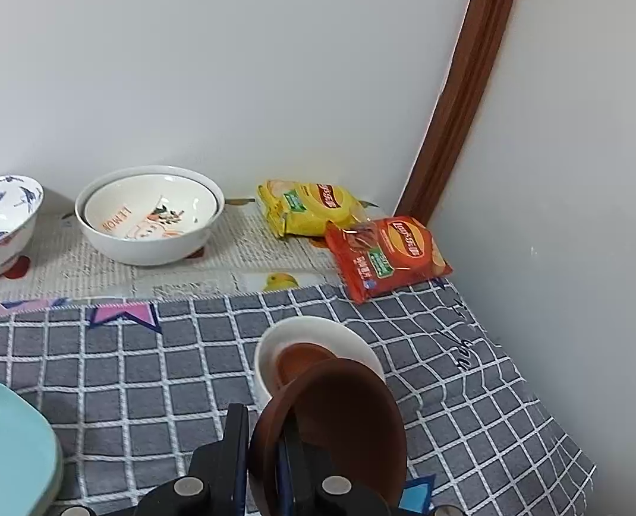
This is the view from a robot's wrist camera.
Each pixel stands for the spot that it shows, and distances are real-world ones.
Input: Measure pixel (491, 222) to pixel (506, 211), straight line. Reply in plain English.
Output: Best guess: 43 millimetres.
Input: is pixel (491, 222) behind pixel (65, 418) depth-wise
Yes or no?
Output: yes
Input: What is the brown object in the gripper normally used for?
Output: It is a bowl, normally used for holding food.
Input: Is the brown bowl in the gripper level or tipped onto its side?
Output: Tipped onto its side
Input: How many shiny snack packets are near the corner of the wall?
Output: There are two snack packets.
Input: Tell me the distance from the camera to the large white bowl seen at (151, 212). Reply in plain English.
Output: About 498 millimetres.
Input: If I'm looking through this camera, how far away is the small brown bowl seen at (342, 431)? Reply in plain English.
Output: The camera is 133 millimetres from the small brown bowl seen at (342, 431).
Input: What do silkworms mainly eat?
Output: Silkworms mainly eat mulberry leaves.
